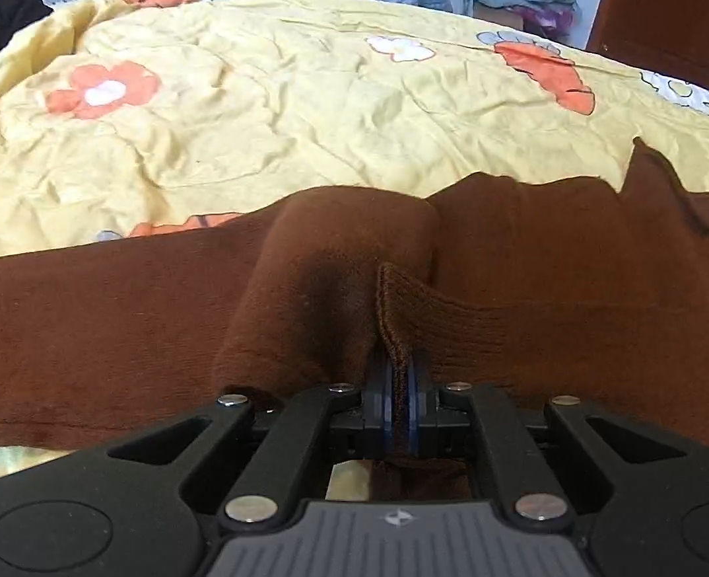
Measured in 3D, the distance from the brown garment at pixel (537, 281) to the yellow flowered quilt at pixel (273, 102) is 0.216 m.
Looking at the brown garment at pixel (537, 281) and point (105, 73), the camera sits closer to the brown garment at pixel (537, 281).
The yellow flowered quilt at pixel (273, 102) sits 0.321 m from the camera.
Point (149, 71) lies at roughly 0.346 m from the camera.
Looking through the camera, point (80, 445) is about 0.147 m away.
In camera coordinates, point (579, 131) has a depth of 0.342 m.
